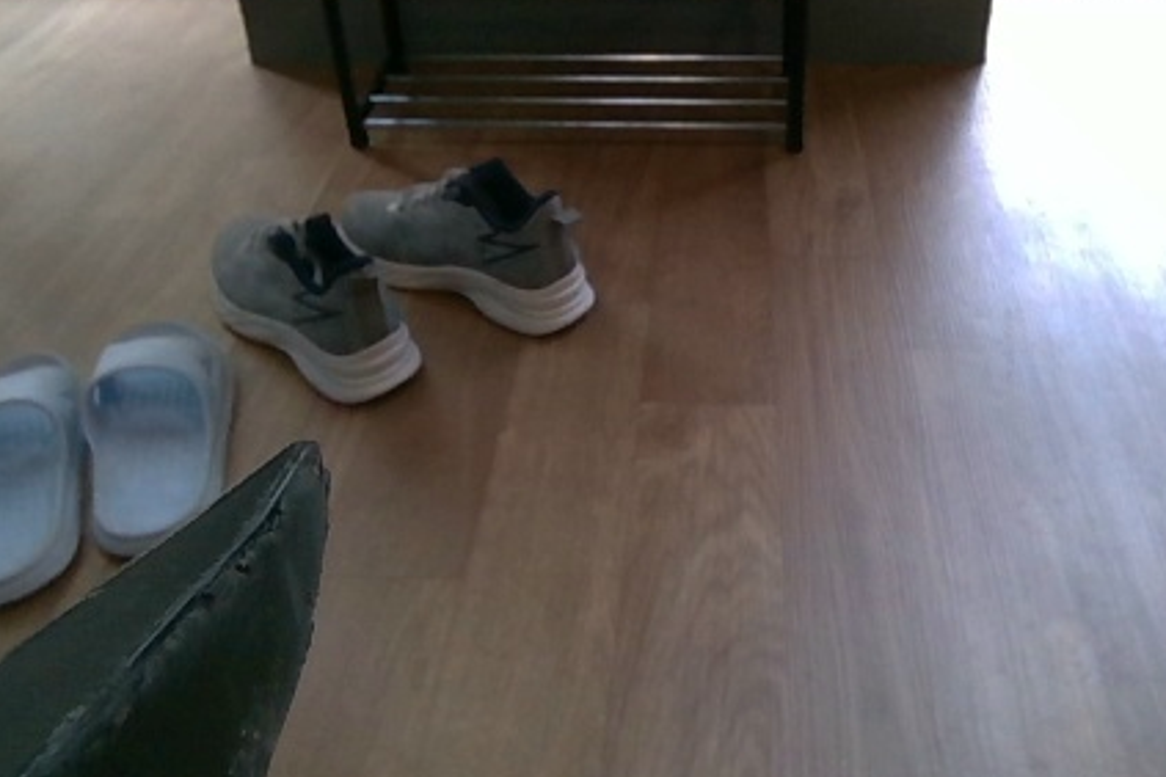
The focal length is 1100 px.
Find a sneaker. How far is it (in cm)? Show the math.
Position in the image: (469, 235)
Edges: (455, 291), (502, 164)
Apparent size = √((502 − 455)² + (291 − 164)²) = 135 px
Actual size ≈ 12.0 cm
Distance = focal length × actual size / apparent size = 1100 × 12.0 / 135 = 97.8 cm
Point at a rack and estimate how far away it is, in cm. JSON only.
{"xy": [624, 92], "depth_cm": 137.4}
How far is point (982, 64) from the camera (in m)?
1.459
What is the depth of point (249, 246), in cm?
92.7
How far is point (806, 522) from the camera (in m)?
0.780
